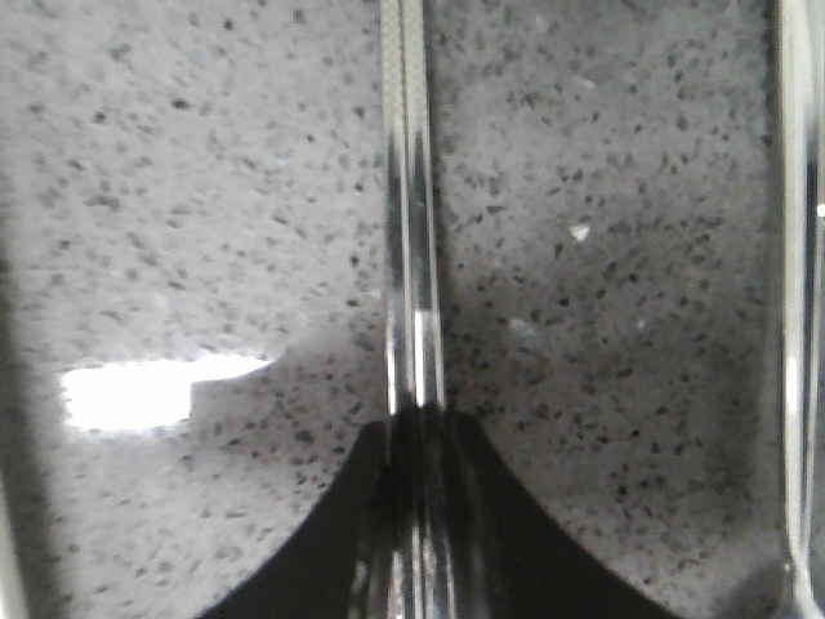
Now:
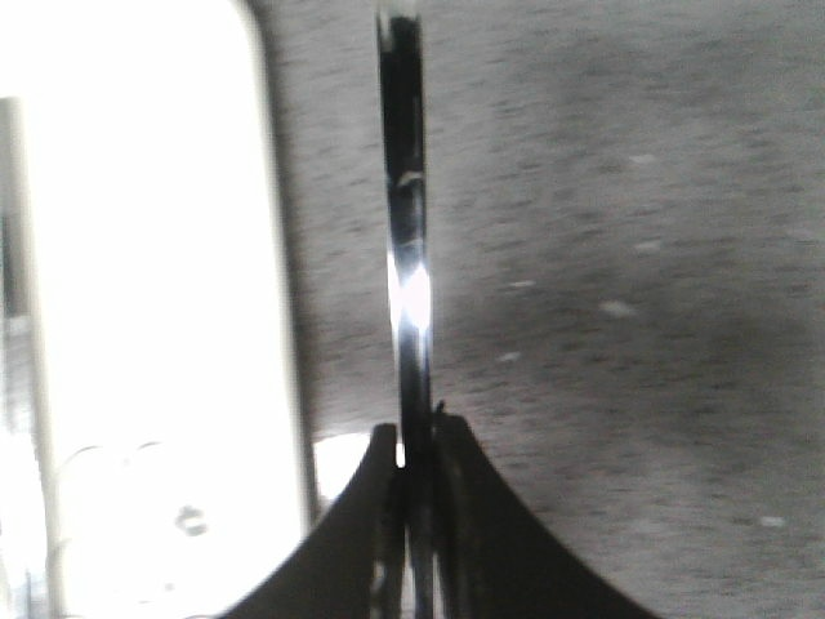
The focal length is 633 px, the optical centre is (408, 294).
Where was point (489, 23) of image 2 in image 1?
out of view
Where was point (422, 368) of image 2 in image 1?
moved
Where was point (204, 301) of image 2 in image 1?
out of view
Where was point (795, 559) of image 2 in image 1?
out of view
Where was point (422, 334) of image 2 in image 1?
moved
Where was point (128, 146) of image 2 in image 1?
out of view
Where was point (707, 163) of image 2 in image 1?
[671, 93]
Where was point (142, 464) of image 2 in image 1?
out of view
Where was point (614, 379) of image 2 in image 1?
[514, 441]
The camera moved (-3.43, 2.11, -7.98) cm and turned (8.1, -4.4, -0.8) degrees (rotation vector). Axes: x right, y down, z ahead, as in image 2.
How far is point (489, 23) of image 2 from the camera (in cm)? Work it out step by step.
Match in image 1: out of view, so can't triangulate
Depth ≈ 20.6 cm
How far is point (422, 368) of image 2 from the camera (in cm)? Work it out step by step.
Match in image 1: it moved, so can't triangulate
Depth ≈ 10.0 cm
